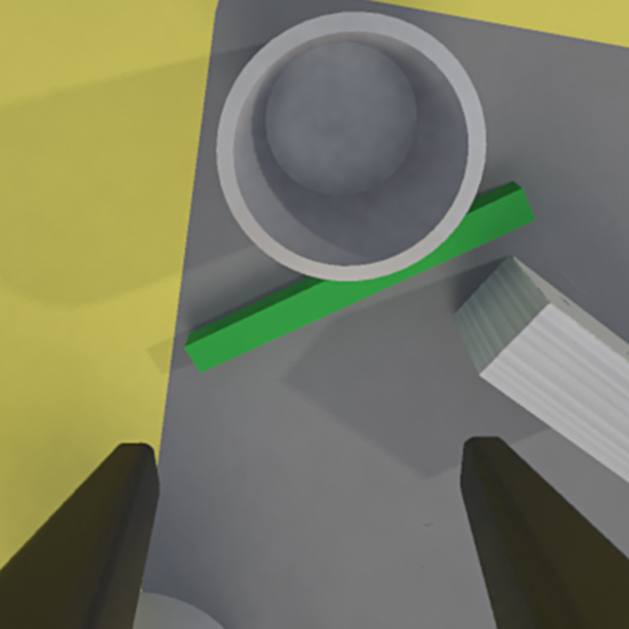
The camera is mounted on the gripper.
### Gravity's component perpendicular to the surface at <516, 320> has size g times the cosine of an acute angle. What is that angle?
about 90 deg

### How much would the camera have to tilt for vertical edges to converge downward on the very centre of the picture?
about 24 deg

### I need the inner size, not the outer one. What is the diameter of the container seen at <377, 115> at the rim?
about 5 centimetres

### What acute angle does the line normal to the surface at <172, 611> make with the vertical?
about 90 deg

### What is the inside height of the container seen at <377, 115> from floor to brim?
about 6 centimetres

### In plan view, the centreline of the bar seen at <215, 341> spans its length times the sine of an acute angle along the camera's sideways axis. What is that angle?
about 63 deg

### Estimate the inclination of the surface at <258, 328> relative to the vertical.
about 90 deg

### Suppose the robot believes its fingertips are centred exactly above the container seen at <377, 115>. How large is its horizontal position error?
about 5 centimetres

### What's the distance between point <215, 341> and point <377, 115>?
about 9 centimetres

